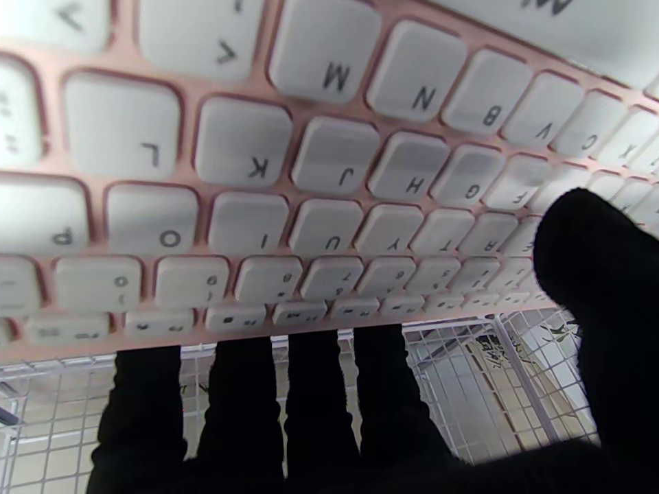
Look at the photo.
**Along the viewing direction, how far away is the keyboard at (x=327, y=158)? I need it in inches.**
2.8

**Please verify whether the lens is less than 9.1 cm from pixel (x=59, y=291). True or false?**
True

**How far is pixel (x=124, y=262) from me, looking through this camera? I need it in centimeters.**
7.2

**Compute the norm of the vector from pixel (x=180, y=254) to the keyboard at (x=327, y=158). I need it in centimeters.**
3.4

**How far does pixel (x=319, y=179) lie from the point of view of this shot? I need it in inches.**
2.9

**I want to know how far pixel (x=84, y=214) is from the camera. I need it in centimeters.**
6.3

